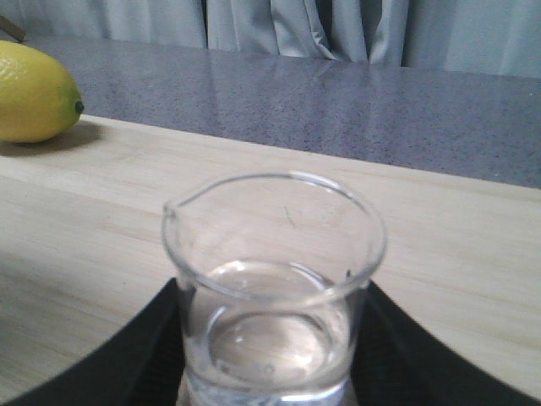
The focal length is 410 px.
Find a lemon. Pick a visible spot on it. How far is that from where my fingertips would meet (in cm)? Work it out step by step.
Where the fingertips would meet: at (276, 306), depth ≈ 11.7 cm
Lemon: at (40, 96), depth ≈ 25.4 cm
Forward = object depth - fingertip depth = 25.4 - 11.7 = 13.7 cm
Right of the fingertips ≈ -14.3 cm
Down from the fingertips ≈ -9.1 cm
Straight-line distance = √(forward² + right² + down²) = √(13.7² + (-14.3)² + (-9.1)²) = 21.8 cm
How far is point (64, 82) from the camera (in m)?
0.27
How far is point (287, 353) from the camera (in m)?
0.12
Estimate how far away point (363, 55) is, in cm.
54.3
